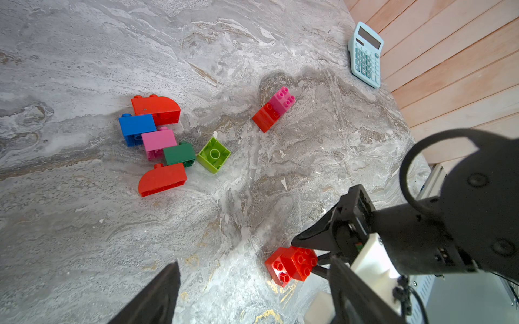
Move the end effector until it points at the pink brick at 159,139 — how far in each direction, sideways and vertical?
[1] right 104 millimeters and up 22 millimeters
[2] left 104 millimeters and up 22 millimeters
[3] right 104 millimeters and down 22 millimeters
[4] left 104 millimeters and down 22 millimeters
[2]
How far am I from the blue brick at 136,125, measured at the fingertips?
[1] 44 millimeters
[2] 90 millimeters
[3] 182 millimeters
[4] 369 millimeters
[3]
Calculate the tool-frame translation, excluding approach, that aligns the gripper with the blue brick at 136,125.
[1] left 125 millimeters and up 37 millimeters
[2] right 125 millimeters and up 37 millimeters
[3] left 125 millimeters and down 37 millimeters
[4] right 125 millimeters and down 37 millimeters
[1]
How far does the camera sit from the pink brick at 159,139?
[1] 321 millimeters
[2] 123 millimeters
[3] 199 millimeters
[3]
